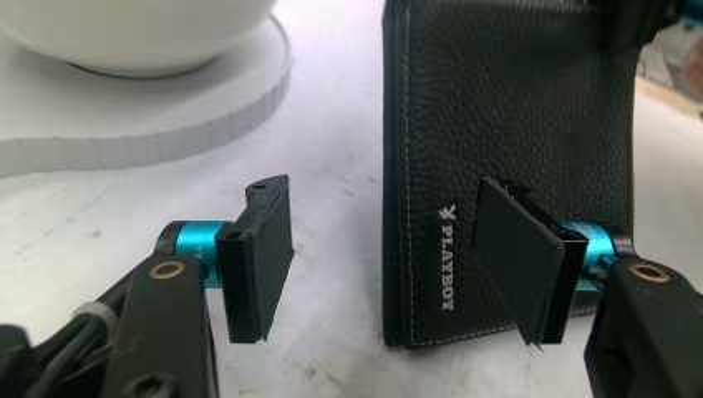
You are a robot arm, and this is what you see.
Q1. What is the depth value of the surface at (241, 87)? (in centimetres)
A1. 16.6 cm

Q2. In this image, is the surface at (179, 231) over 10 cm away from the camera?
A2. no

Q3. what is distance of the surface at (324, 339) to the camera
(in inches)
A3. 4.4 in

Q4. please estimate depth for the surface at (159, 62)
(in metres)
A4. 0.138 m

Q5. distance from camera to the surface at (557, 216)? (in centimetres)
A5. 12.3 cm

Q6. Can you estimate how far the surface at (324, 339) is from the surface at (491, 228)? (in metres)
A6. 0.062 m

